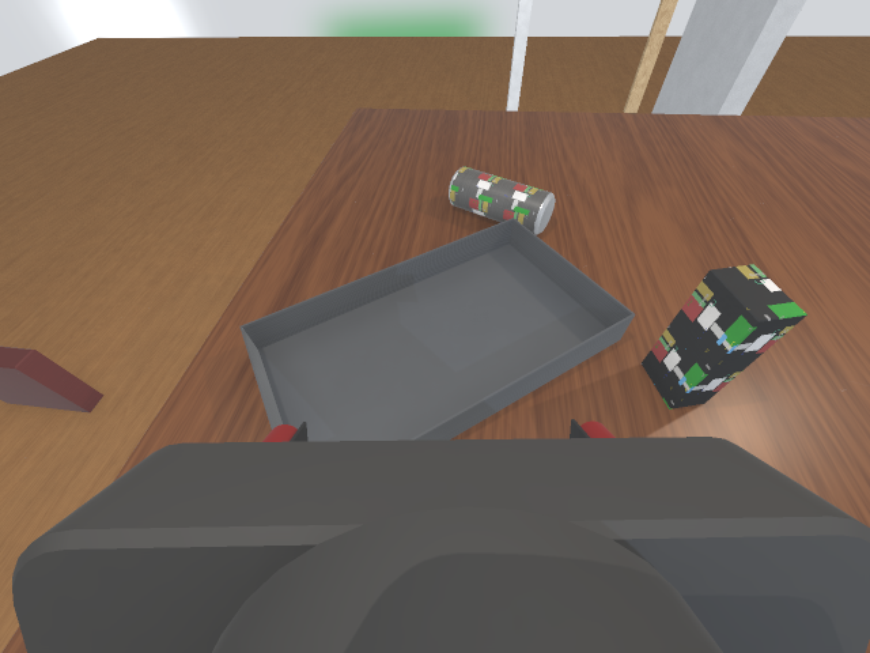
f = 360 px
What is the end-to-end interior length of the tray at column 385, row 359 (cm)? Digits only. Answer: 31.8
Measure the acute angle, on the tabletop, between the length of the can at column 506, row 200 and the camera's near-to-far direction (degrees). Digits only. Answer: 54
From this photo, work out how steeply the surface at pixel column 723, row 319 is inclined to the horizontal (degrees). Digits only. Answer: 90
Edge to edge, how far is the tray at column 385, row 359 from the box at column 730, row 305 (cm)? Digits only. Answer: 3.0
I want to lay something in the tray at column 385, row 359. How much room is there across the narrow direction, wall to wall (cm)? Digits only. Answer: 17.8
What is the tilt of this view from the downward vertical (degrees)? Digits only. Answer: 39
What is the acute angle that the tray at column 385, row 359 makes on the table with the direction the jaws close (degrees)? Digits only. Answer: 29
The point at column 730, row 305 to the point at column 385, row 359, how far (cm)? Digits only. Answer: 27.6
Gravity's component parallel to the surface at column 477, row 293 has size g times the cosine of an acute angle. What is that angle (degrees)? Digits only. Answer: 90
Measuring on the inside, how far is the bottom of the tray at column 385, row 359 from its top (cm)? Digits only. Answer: 3.7
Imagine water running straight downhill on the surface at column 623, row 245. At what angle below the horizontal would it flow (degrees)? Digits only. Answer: 0
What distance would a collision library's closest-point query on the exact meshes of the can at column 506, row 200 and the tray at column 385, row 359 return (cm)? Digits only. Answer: 1.8
